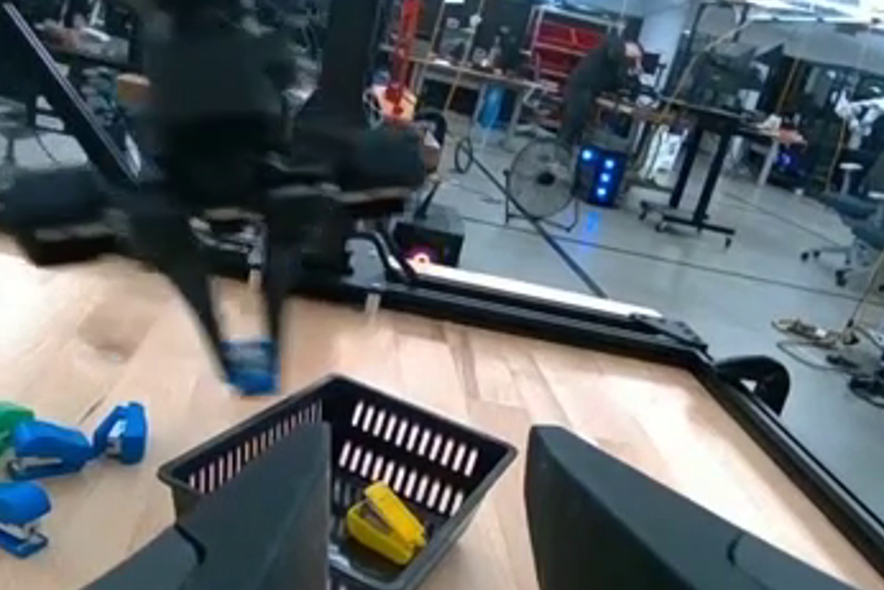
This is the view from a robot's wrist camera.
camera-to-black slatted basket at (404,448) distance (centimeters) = 45.3
